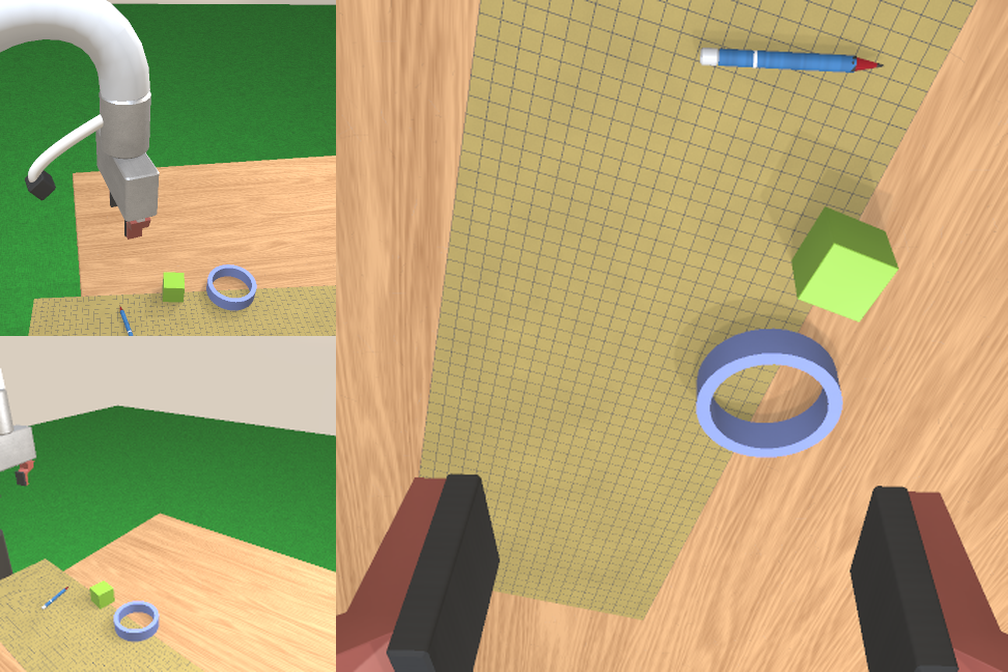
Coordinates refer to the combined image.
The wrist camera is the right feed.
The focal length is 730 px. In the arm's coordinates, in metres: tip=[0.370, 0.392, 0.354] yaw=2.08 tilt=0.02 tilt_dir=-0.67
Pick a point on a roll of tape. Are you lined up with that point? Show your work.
Roll of tape: at (777, 431)
Going straight down, the gripper lands at: (698, 10)
Gap right in the picture ≈ 0.066 m
Gap up in the picture ≈ -0.271 m
Picture right, in the arm's axes = (cos(yaw), sin(yaw)) = (cos(2.08), sin(2.08)) = (-0.487, 0.873)
Picture up, in the arm's axes = (-sin(yaw), cos(yaw)) = (-0.873, -0.487)
Move = gap right × picture right + gap up × picture up = 0.066 × (-0.487, 0.873) + (-0.271) × (-0.873, -0.487) = (0.204, 0.190) m
Goal = tip + move = (0.370, 0.392) + (0.204, 0.190) = (0.574, 0.582) m
Distance to move = √(0.204² + 0.190²) = 0.279 m
Lined up (within 0.02 m)? 0.279 ≥ 0.02, so no
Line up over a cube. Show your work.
Cube: at (843, 265)
Going straight down, the gripper lands at: (698, 10)
Gap right in the picture ≈ 0.081 m
Gap up in the picture ≈ -0.113 m
Picture right, in the arm's axes = (cos(yaw), sin(yaw)) = (cos(2.08), sin(2.08)) = (-0.487, 0.873)
Picture up, in the arm's axes = (-sin(yaw), cos(yaw)) = (-0.873, -0.487)
Move = gap right × picture right + gap up × picture up = 0.081 × (-0.487, 0.873) + (-0.113) × (-0.873, -0.487) = (0.059, 0.126) m
Goal = tip + move = (0.370, 0.392) + (0.059, 0.126) = (0.429, 0.518) m
Distance to move = √(0.059² + 0.126²) = 0.139 m
Lined up before moving (within 0.02 m)? 0.139 ≥ 0.02, so no
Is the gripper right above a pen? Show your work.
Pen: at (784, 60)
Going straight down, the gripper lands at: (698, 10)
Gap right in the picture ≈ 0.042 m
Gap up in the picture ≈ -0.020 m
Picture right, in the arm's axes = (cos(yaw), sin(yaw)) = (cos(2.08), sin(2.08)) = (-0.487, 0.873)
Picture up, in the arm's axes = (-sin(yaw), cos(yaw)) = (-0.873, -0.487)
Move = gap right × picture right + gap up × picture up = 0.042 × (-0.487, 0.873) + (-0.020) × (-0.873, -0.487) = (-0.003, 0.046) m
Goal = tip + move = (0.370, 0.392) + (-0.003, 0.046) = (0.367, 0.438) m
Distance to move = √((-0.003)² + 0.046²) = 0.046 m
Lined up (within 0.02 m)? 0.046 ≥ 0.02, so no
